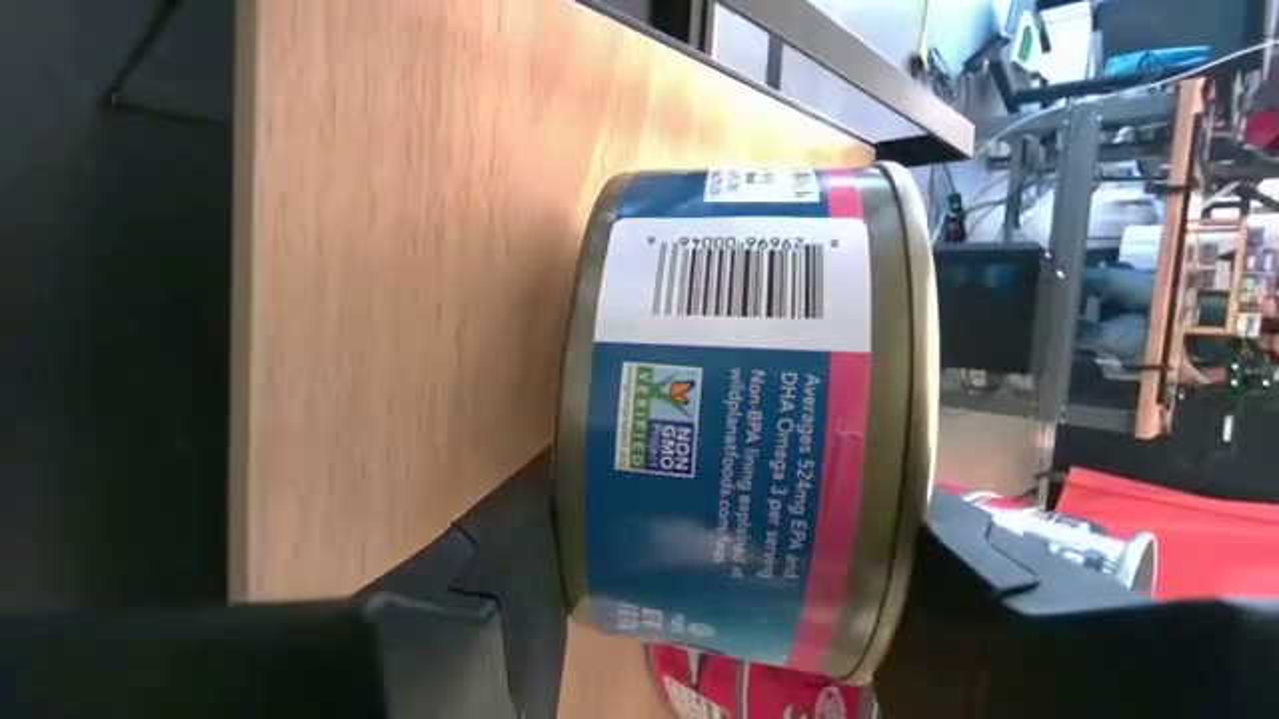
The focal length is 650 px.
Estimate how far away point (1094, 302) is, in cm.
244.4
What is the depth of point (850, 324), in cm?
7.7
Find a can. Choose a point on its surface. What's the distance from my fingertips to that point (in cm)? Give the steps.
Where the fingertips would meet: at (712, 469), depth ≈ 10.9 cm
Can: at (748, 422), depth ≈ 7.7 cm
Ahead = object depth - fingertip depth = 7.7 - 10.9 = -3.2 cm
Right of the fingertips ≈ 0.1 cm
Down from the fingertips ≈ -1.1 cm
Straight-line distance = √(ahead² + right² + down²) = √((-3.2)² + 0.1² + (-1.1)²) = 3.4 cm
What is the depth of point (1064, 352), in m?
2.422
